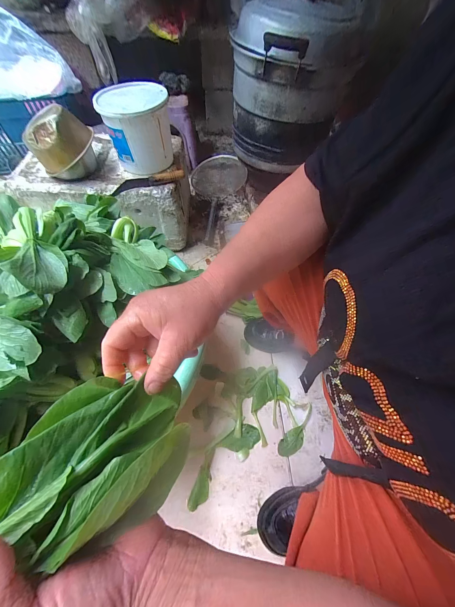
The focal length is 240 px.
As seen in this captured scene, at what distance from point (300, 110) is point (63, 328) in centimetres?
79.1

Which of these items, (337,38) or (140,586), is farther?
(337,38)

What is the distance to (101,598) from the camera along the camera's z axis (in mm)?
131

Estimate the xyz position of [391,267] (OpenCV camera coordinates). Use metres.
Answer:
(0.120, -0.026, 0.177)

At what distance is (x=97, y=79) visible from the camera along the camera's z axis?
110.1cm

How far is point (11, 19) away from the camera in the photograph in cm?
92.8

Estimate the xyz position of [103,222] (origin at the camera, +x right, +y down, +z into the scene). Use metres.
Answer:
(-0.263, -0.170, 0.509)

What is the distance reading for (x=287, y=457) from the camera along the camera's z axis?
576 millimetres

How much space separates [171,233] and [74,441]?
0.725m

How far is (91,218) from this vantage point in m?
0.521

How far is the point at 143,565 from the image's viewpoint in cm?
14.8

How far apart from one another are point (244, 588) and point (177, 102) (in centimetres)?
131.5

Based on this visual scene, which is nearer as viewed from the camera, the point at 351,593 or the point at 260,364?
the point at 351,593

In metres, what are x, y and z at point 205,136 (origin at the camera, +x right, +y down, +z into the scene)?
(-0.117, -0.901, 1.299)

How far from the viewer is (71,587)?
0.424ft

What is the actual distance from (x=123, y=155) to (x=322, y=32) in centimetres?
57.0

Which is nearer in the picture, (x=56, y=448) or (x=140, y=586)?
(x=140, y=586)

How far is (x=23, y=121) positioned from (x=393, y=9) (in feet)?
4.951

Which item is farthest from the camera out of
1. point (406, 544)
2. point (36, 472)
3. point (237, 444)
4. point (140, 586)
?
point (237, 444)

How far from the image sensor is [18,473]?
157mm

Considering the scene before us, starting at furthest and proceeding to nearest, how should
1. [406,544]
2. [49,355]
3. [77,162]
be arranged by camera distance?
[77,162], [49,355], [406,544]

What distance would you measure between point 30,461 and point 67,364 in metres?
0.271

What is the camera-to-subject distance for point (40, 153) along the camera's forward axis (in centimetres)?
62.5
